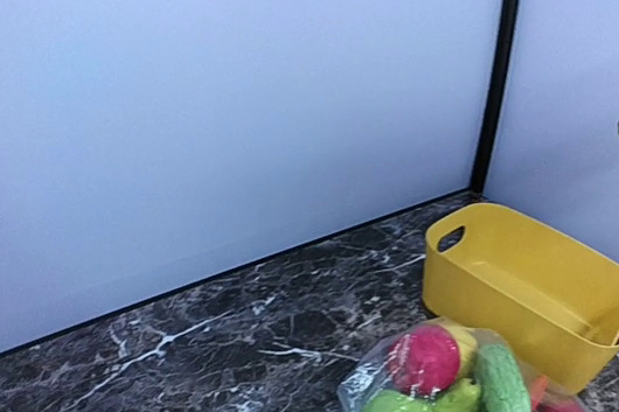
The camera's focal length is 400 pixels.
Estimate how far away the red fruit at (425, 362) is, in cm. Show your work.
Actual size ≈ 6.6 cm
Edges: (410, 332), (439, 390)
Size in pixels = √((439 - 410)² + (390 - 332)²) = 65 px
Depth = focal length × actual size / size in pixels = 400 × 6.6 / 65 = 40.6 cm
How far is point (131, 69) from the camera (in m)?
0.417
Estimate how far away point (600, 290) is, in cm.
53.7
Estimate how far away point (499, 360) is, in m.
0.372
